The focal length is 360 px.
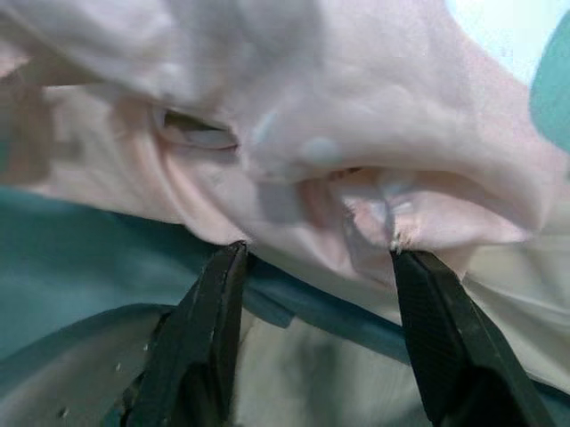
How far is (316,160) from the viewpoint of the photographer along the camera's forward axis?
8.7 centimetres

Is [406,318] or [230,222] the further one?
[230,222]

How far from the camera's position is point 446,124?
79 millimetres

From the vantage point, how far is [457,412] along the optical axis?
72mm

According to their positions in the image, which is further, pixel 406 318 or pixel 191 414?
pixel 406 318

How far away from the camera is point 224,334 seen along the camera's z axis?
0.257 feet

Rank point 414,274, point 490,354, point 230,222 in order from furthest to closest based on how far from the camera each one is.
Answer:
point 230,222, point 414,274, point 490,354

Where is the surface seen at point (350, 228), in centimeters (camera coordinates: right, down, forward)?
(2.0, 0.6, 10.9)

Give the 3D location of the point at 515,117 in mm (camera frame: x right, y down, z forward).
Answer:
(52, -21, 82)

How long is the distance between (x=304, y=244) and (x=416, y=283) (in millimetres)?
63

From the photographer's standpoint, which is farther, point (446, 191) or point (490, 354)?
point (446, 191)

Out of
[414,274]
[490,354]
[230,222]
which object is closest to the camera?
[490,354]

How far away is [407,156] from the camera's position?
84mm

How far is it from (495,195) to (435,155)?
0.070 ft

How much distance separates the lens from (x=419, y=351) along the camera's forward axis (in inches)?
3.39

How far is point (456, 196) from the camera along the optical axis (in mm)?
94

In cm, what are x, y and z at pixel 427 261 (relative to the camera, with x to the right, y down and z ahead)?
(3.5, 1.3, 8.9)

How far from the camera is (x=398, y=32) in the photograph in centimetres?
7.1

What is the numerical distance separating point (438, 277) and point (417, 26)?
2.15 inches

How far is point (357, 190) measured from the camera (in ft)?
0.32

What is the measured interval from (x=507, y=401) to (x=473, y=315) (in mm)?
18

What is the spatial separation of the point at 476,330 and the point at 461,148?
39mm
